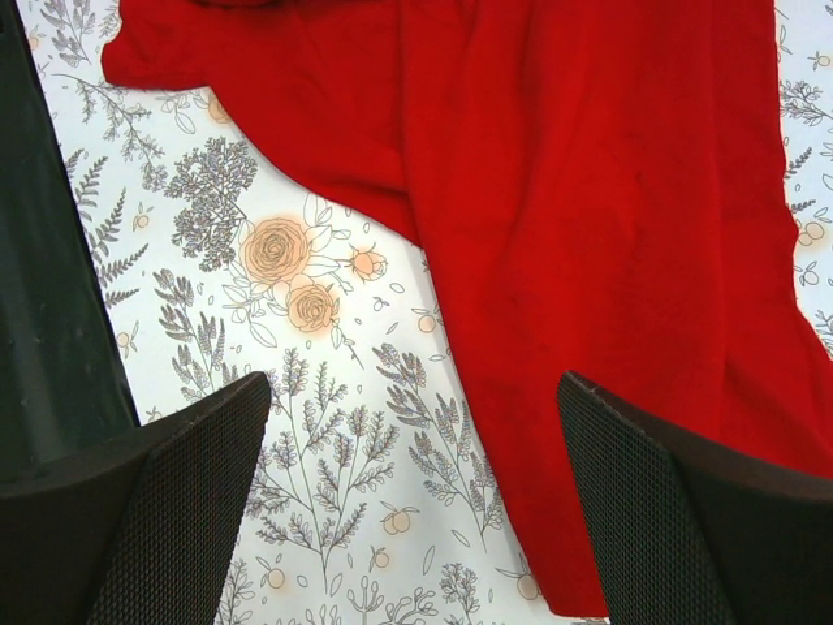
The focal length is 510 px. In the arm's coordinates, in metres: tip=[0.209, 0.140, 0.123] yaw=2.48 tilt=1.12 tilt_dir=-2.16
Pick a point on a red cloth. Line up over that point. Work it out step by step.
Red cloth: at (577, 156)
Spot straight below the gripper: (447, 410)
Offset right in the picture ≈ 0.068 m
Offset up in the picture ≈ 0.120 m
Picture right, in the arm's axes = (cos(yaw), sin(yaw)) = (cos(2.48), sin(2.48)) = (-0.789, 0.614)
Picture up, in the arm's axes = (-sin(yaw), cos(yaw)) = (-0.614, -0.789)
Move = offset right × picture right + offset up × picture up = 0.068 × (-0.789, 0.614) + 0.120 × (-0.614, -0.789) = (-0.127, -0.053) m
Goal = tip + move = (0.209, 0.140) + (-0.127, -0.053) = (0.082, 0.087) m
Length of the move = √((-0.127)² + (-0.053)²) = 0.138 m
Lined up before the move (within 0.02 m)? 0.138 ≥ 0.02, so no
